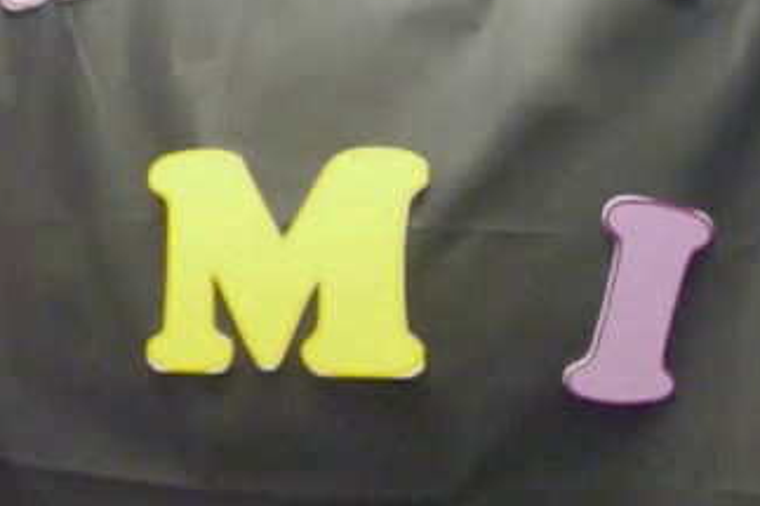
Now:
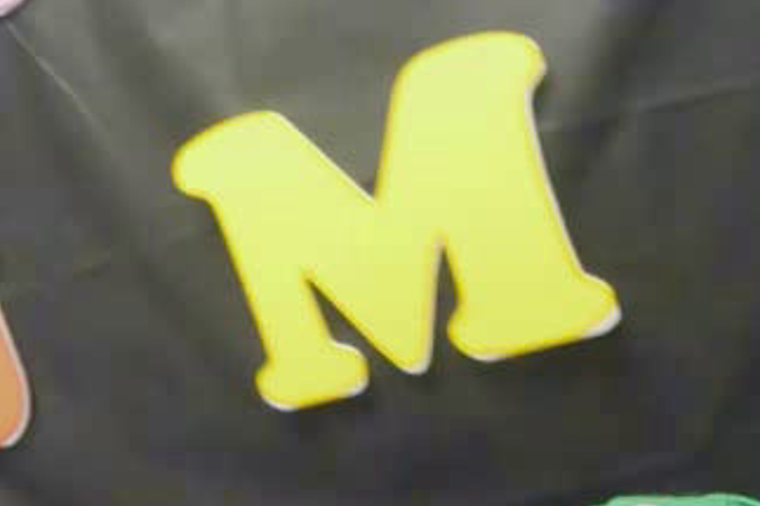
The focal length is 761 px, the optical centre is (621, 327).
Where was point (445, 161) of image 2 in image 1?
[340, 227]
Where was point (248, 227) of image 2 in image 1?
[186, 228]
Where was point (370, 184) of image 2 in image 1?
[284, 227]
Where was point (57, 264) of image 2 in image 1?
[22, 206]
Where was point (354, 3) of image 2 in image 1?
[319, 98]
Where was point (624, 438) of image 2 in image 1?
[404, 466]
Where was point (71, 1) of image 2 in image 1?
[121, 11]
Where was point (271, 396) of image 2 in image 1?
[152, 357]
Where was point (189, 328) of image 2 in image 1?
[107, 288]
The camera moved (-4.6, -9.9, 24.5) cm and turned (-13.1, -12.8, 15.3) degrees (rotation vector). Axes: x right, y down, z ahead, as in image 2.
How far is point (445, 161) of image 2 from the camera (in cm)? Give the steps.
Same point in image 1: (340, 227)
Lens distortion: too large to triangulate
Depth ≈ 62.1 cm
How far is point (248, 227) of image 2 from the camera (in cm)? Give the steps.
Same point in image 1: (186, 228)
Lens distortion: too large to triangulate
Depth ≈ 63.1 cm
